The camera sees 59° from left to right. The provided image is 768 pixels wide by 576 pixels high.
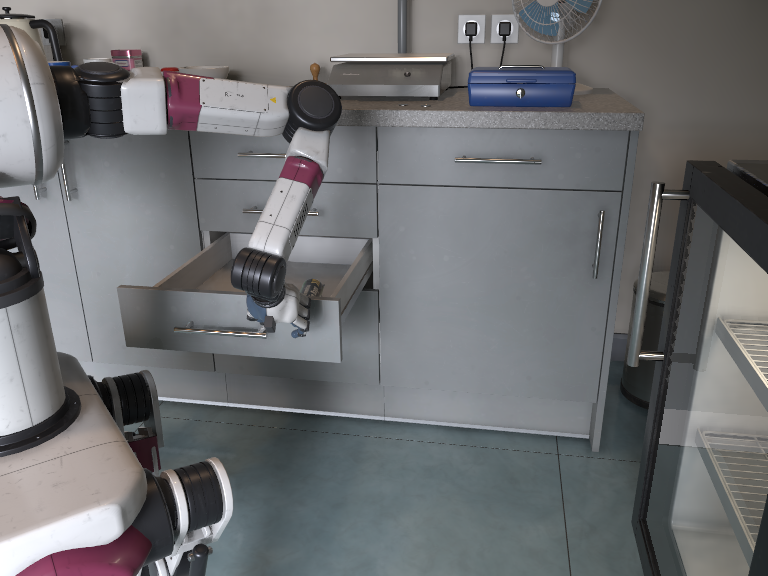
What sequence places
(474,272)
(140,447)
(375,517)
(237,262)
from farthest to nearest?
(474,272), (375,517), (140,447), (237,262)

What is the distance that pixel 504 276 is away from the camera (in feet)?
5.645

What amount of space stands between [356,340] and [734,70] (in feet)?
4.441

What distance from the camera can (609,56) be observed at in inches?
79.78

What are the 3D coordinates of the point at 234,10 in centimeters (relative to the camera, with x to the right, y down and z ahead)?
(-47.8, -88.8, 217.0)

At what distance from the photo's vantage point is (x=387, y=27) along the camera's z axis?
6.913 ft

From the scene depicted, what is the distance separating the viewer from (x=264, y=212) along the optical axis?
111.7 centimetres

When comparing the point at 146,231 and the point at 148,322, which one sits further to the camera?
the point at 146,231

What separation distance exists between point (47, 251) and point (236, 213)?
596 mm

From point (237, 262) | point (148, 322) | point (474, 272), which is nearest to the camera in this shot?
point (237, 262)

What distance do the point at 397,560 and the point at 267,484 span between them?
1.387ft

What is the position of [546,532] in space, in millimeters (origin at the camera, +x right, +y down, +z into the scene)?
(375, 564, 1563)

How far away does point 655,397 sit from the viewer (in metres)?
1.276

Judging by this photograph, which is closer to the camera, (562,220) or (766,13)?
(562,220)

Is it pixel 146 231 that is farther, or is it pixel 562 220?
pixel 146 231

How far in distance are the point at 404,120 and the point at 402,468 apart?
89.4cm

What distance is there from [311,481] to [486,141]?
95.8cm

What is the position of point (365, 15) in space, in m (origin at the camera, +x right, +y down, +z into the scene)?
(-0.057, -0.846, 2.106)

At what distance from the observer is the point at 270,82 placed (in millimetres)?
2232

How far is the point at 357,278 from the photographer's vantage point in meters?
1.679

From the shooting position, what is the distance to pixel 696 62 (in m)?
1.991

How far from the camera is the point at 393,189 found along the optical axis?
1.690m

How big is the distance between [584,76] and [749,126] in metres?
0.511
